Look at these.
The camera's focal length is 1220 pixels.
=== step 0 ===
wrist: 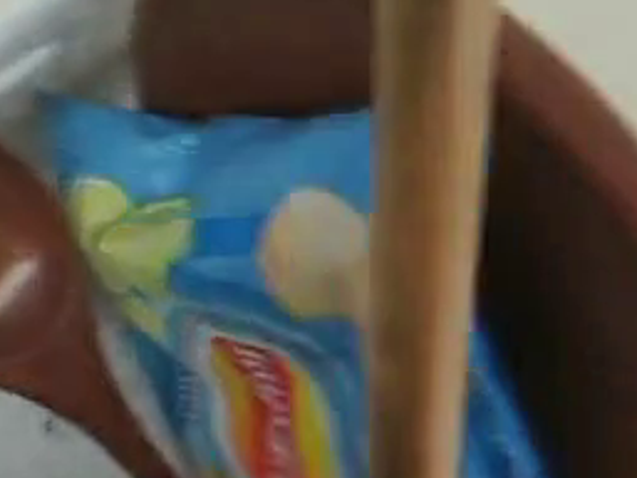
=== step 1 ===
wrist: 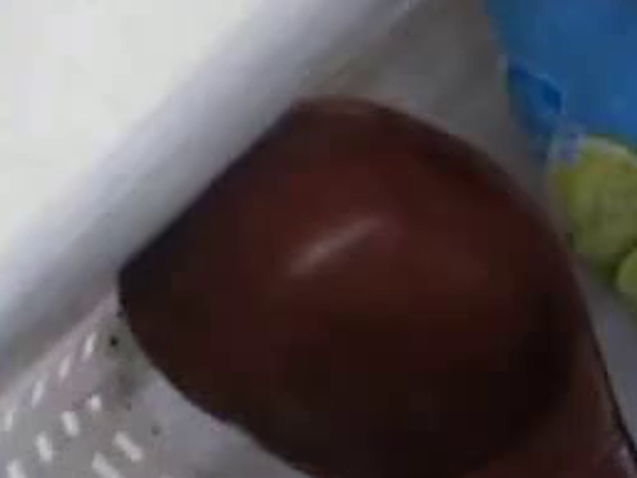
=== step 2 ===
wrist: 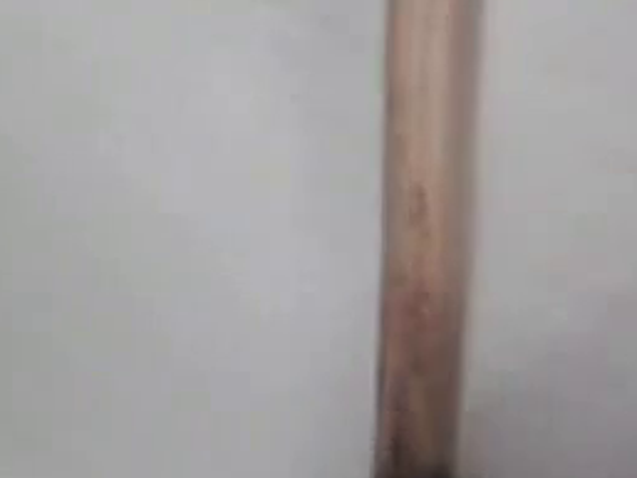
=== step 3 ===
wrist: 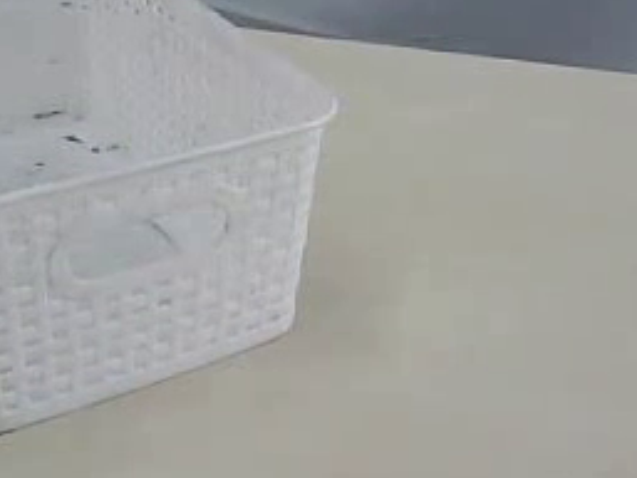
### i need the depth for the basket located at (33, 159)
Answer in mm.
547

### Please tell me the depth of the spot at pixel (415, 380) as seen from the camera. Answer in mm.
429

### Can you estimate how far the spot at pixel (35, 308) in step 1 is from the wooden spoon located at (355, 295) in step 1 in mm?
70

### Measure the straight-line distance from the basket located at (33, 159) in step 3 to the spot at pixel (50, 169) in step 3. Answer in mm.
12

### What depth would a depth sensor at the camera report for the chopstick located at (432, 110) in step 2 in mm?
96

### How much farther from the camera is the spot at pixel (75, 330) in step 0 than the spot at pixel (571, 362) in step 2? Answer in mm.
133

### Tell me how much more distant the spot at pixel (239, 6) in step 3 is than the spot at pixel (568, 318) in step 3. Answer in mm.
412

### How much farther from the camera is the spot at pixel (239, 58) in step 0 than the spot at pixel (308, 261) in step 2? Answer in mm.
101

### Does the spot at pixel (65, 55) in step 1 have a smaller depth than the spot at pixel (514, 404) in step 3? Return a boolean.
true

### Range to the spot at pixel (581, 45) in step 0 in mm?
315

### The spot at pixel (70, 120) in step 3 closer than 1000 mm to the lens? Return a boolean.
true

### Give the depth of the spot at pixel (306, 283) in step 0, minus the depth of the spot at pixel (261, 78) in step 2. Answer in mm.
86

